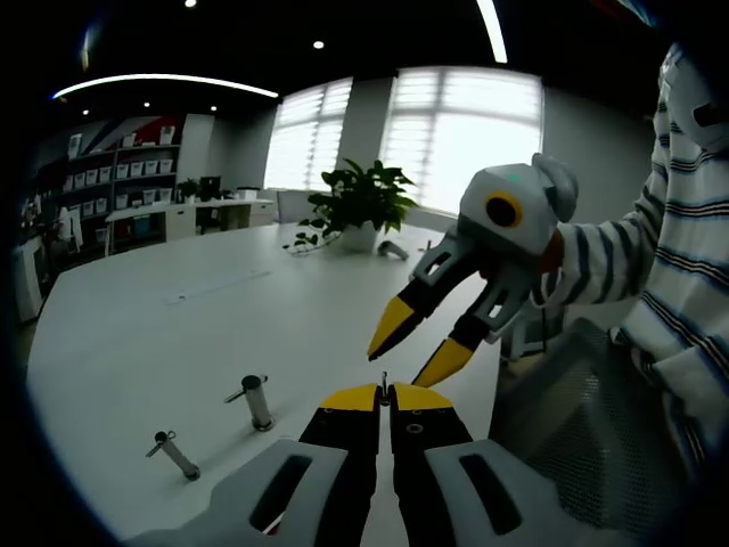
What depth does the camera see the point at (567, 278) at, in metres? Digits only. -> 0.19
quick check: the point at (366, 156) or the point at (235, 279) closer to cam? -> point at (235, 279)
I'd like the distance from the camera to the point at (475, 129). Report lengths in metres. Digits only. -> 2.03
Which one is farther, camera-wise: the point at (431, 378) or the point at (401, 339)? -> point at (401, 339)
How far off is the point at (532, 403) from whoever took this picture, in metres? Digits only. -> 0.23
